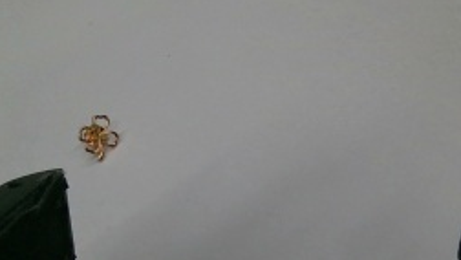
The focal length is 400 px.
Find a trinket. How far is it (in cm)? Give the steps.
Position in the image: (97, 138)
Edge pixels: (85, 150), (109, 126)
Span in pixels = √((109 - 85)² + (150 - 126)²) = 34 px
Real span ≈ 1.6 cm
Distance from the camera = focal length · real span / span in pixels = 400 · 1.6 / 34 = 18.8 cm
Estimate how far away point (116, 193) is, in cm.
18.2
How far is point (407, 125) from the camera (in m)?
0.185
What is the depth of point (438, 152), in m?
0.176
